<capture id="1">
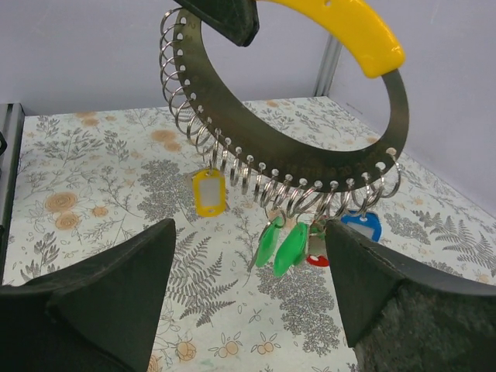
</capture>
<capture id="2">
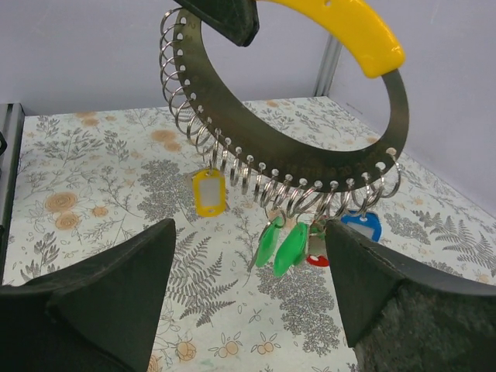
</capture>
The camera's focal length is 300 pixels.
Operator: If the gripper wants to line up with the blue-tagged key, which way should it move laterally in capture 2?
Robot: Right
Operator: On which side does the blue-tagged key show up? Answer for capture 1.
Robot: Right
